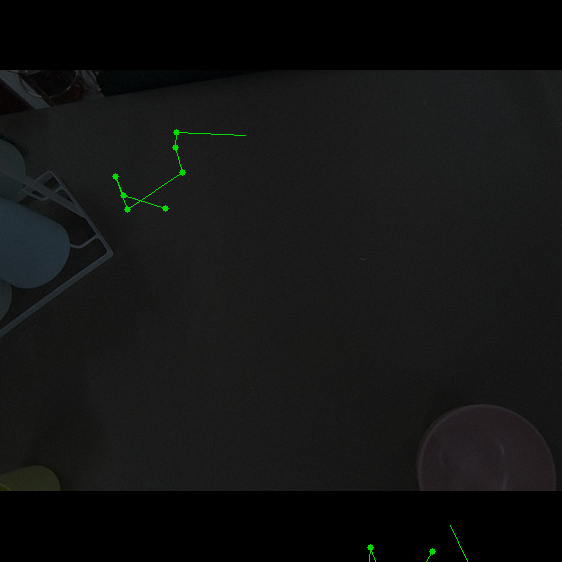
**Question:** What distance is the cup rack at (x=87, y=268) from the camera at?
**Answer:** 476mm

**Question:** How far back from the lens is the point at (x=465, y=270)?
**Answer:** 478mm

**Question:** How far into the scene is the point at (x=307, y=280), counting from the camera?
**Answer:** 480mm

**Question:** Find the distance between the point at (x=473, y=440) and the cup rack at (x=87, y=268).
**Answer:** 474mm

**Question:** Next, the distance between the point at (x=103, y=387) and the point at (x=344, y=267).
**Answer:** 311mm

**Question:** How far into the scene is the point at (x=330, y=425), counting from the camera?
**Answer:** 457mm

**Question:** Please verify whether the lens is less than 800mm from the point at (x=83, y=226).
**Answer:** yes

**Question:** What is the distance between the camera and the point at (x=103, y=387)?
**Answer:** 467mm

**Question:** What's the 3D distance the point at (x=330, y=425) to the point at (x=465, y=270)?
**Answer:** 237mm

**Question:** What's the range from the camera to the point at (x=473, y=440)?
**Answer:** 440mm

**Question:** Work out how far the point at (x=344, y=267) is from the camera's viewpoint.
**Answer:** 481mm

